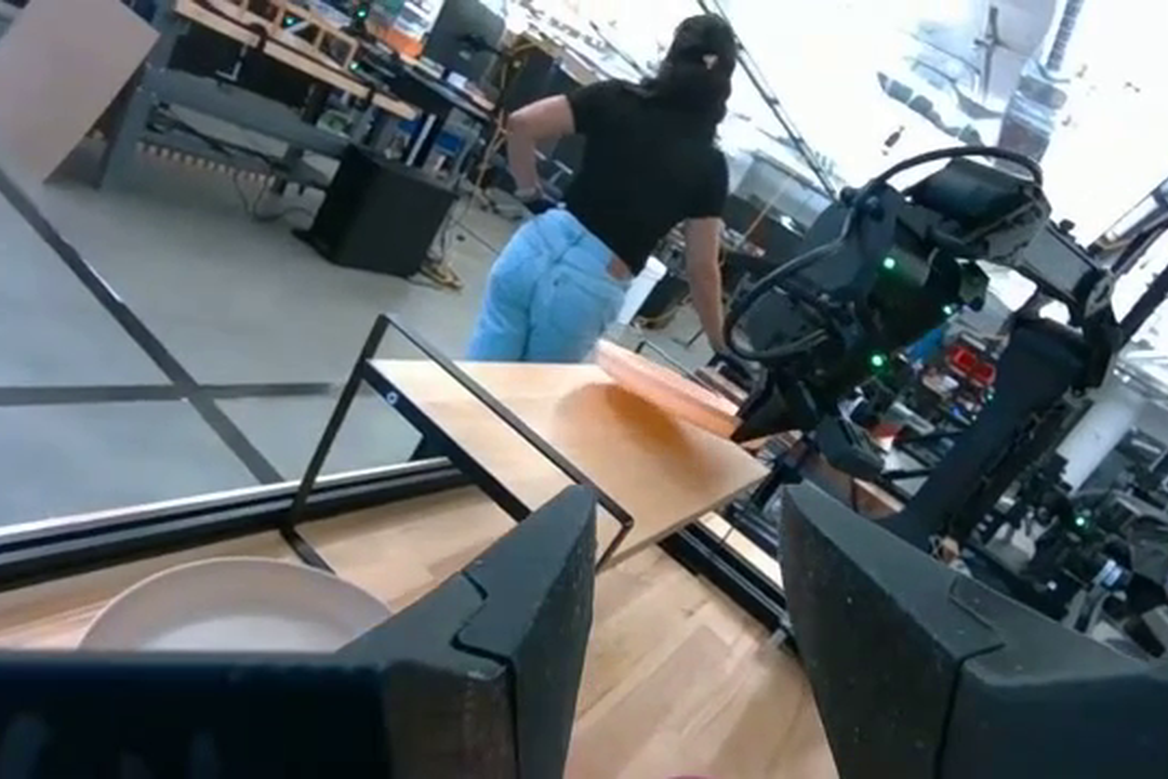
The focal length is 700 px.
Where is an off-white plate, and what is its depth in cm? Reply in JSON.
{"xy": [228, 604], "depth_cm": 40.5}
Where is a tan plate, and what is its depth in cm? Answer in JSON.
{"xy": [669, 390], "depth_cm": 61.6}
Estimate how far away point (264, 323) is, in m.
2.740
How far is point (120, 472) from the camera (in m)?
1.676
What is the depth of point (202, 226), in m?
3.241
